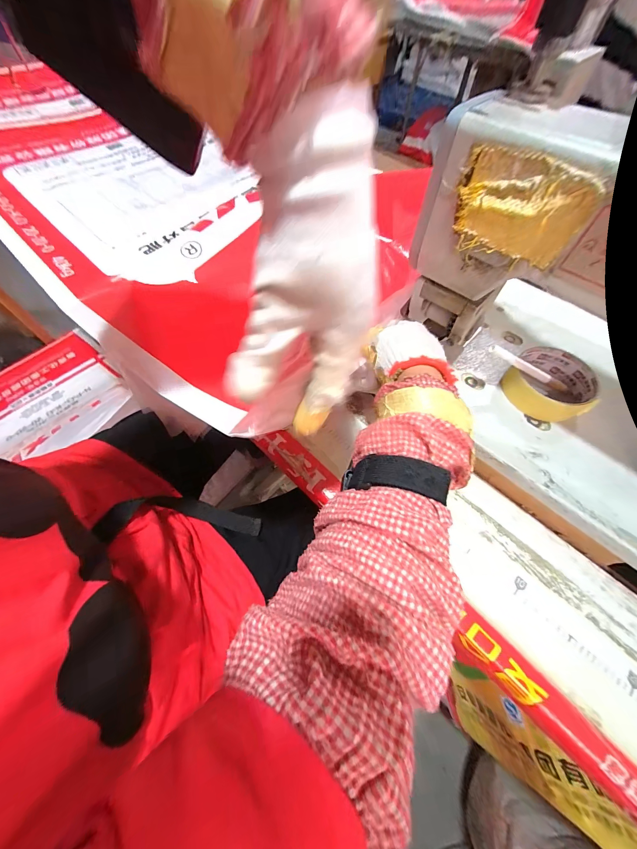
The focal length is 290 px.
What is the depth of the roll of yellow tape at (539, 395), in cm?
31.7
